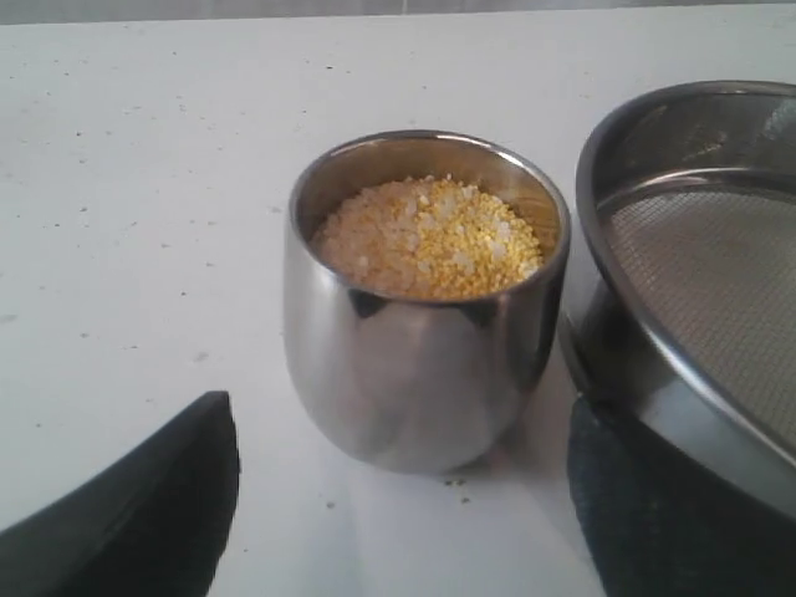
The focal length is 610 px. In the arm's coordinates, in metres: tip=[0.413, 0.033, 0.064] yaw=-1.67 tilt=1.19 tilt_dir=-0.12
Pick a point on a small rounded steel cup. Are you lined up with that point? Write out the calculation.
Small rounded steel cup: pixel (417, 361)
Where the gripper would land if lowered vertically: (386, 570)
Error right in the picture ~ 0.003 m
Error up in the picture ~ 0.025 m
Picture right, in the arm's axes = (cos(yaw), sin(yaw)) = (cos(-1.67), sin(-1.67)) = (-0.099, -0.995)
Picture up, in the arm's axes = (-sin(yaw), cos(yaw)) = (0.995, -0.099)
Move = error right * picture right + error up * picture up = 0.003 * (-0.099, -0.995) + 0.025 * (0.995, -0.099) = (0.025, -0.005) m
Goal = tip + move = (0.413, 0.033) + (0.025, -0.005) = (0.438, 0.028) m
Length of the move = sqrt(0.025**2 + (-0.005)**2) = 0.025 m
Lined up (within 0.02 m)? 0.025 >= 0.02, so no
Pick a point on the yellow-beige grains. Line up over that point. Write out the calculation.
Yellow-beige grains: pixel (429, 236)
Where the gripper would land if lowered vertically: (386, 570)
Error right in the picture ~ 0.008 m
Error up in the picture ~ 0.068 m
Picture right, in the arm's axes = (cos(yaw), sin(yaw)) = (cos(-1.67), sin(-1.67)) = (-0.099, -0.995)
Picture up, in the arm's axes = (-sin(yaw), cos(yaw)) = (0.995, -0.099)
Move = error right * picture right + error up * picture up = 0.008 * (-0.099, -0.995) + 0.068 * (0.995, -0.099) = (0.067, -0.015) m
Goal = tip + move = (0.413, 0.033) + (0.067, -0.015) = (0.480, 0.018) m
Length of the move = sqrt(0.067**2 + (-0.015)**2) = 0.069 m
Lined up already (within 0.02 m)? 0.069 >= 0.02, so no
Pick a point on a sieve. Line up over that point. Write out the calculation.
Sieve: pixel (697, 274)
Where the gripper would land if lowered vertically: (386, 570)
Error right in the picture ~ 0.112 m
Error up in the picture ~ 0.101 m
Picture right, in the arm's axes = (cos(yaw), sin(yaw)) = (cos(-1.67), sin(-1.67)) = (-0.099, -0.995)
Picture up, in the arm's axes = (-sin(yaw), cos(yaw)) = (0.995, -0.099)
Move = error right * picture right + error up * picture up = 0.112 * (-0.099, -0.995) + 0.101 * (0.995, -0.099) = (0.089, -0.121) m
Goal = tip + move = (0.413, 0.033) + (0.089, -0.121) = (0.502, -0.088) m
Length of the move = sqrt(0.089**2 + (-0.121)**2) = 0.150 m
Lined up already (within 0.02 m)? 0.150 >= 0.02, so no
